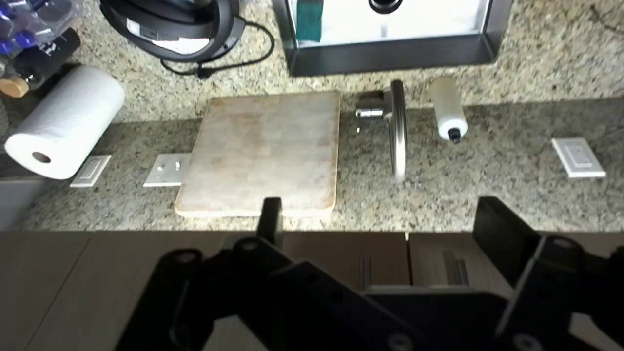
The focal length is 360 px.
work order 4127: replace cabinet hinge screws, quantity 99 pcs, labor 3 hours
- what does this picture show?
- it shows an upside-down view of a kitchen counter with a sink and a few household items, with a black gripper in front.
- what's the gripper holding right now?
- nothing, it's empty
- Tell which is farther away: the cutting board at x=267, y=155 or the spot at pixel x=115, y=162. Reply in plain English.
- From the camera's viewpoint, the farther of the cutting board at x=267, y=155 and the spot at pixel x=115, y=162 is the spot at pixel x=115, y=162.
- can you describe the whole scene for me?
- it's a kitchen counter with speckled granite, seen upside down, with a sink, a faucet and a cutting board leaning against the backsplash. there's also a roll of paper towels, some bottles and a dark appliance with a black cord. cabinets run along the bottom of the picture, and the black gripper is in front of them.
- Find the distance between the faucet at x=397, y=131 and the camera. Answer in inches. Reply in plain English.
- Relative to the camera, the faucet at x=397, y=131 sits at a depth of 26 inches.
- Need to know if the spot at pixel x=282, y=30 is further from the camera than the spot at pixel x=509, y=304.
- yes
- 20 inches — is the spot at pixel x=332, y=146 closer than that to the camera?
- no
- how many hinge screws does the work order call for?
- it calls for 99 pcs.
